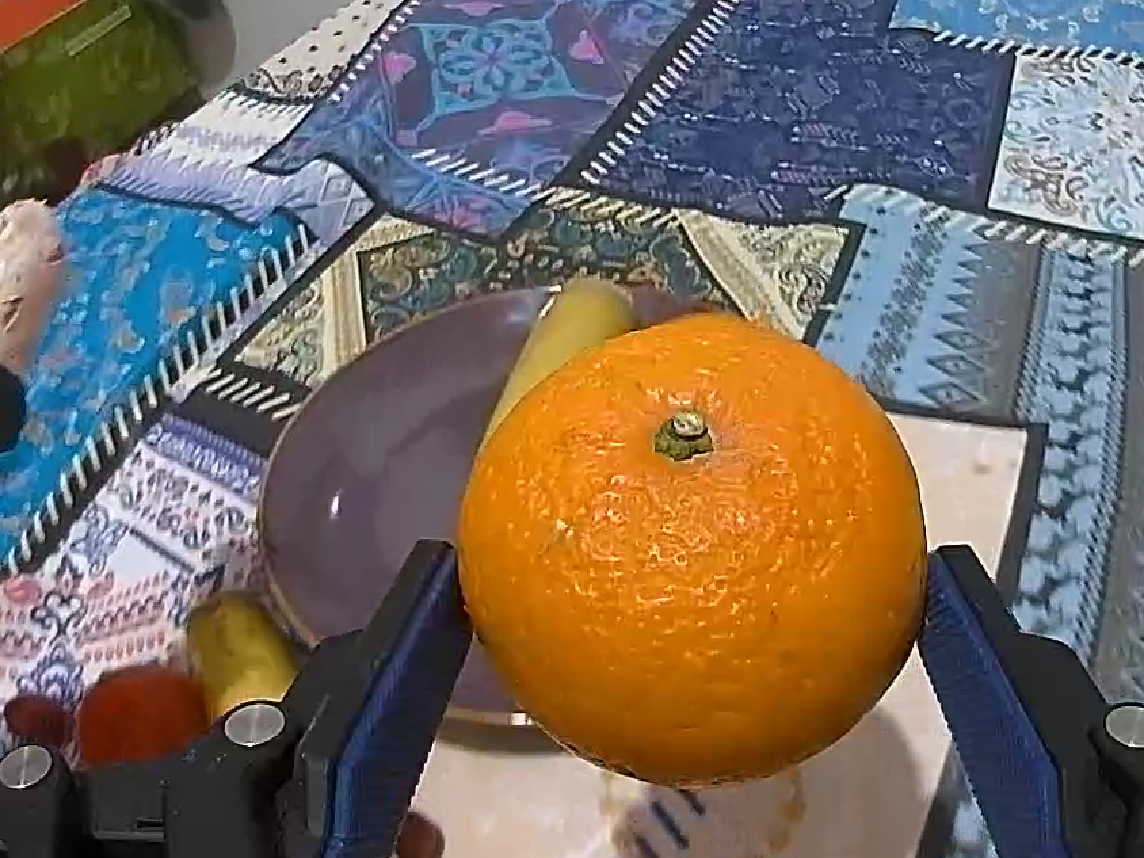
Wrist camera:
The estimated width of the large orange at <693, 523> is 2 inches.
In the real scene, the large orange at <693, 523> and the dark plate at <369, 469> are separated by 9 inches, point to point.
